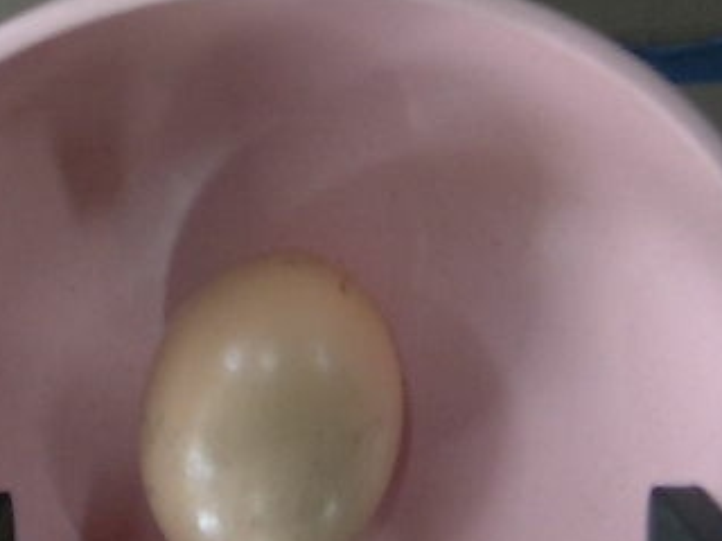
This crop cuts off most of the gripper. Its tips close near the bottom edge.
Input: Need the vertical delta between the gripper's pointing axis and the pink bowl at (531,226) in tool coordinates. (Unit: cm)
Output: up by 4.3 cm
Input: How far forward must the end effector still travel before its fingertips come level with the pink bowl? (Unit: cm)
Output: about 1.3 cm
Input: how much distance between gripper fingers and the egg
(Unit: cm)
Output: about 1.7 cm
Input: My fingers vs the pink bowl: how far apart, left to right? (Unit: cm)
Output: right by 3.4 cm
